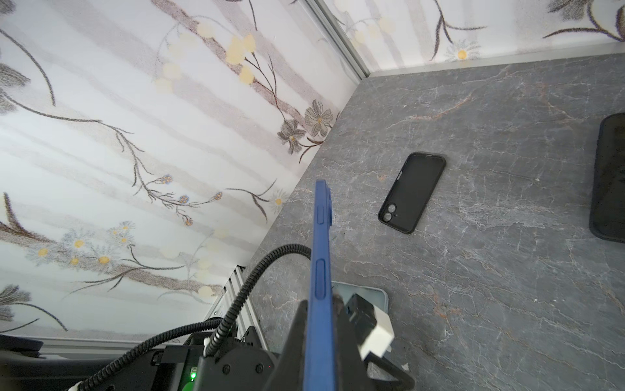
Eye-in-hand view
- the spot at [217, 371] z distance from camera: 0.186 m
- d(the spot at [501, 301], the spot at [485, 115]): 0.285 m
- the spot at [217, 371] → the spot at [182, 194] length: 0.508 m
- camera depth of the spot at [206, 91]: 0.548 m
- the spot at [123, 280] depth from viewpoint: 0.574 m
- closer to camera (the spot at [485, 115] vs the spot at [265, 137]): the spot at [485, 115]
